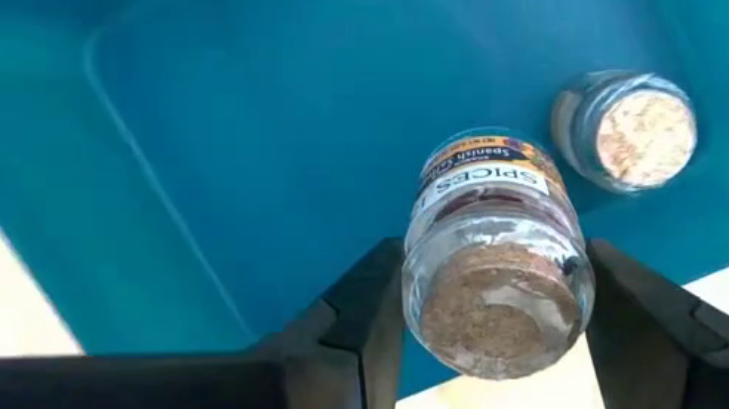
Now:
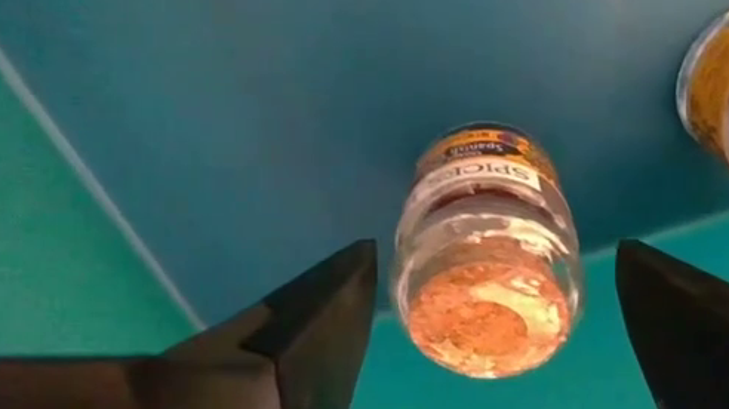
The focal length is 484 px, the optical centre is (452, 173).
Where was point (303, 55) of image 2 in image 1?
[320, 131]
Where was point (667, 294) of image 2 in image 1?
on the gripper
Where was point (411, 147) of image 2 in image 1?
[391, 184]
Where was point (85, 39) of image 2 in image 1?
[186, 132]
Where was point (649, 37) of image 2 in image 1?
[529, 103]
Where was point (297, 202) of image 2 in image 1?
[317, 229]
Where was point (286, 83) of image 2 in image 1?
[310, 149]
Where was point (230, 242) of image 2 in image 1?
[272, 262]
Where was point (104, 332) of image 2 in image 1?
[188, 325]
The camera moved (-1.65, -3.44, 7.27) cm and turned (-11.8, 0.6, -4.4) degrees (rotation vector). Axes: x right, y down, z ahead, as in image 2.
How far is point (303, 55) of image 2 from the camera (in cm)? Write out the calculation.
Match in image 1: (320, 131)
Lens distortion: small
With the camera's turn undone = (320, 131) rotated by (11.8, -0.6, 4.4) degrees = (316, 16)
Parallax in y = 16 - 55 = -39 px
Pixels from centre = 16 - 173 = -157 px
Depth = (focal length * move down - pixels from centre * move ahead) / parallax = (484 * (-3.44) - (-157) * 7.27) / (-39) = (-1664.96 - (-1141.39)) / (-39) = -523.57 / (-39) = 13.4 cm
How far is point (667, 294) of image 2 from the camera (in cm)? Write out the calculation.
Match in image 1: it moves with the camera, so can't triangulate
Depth by eye ~ 8.4 cm
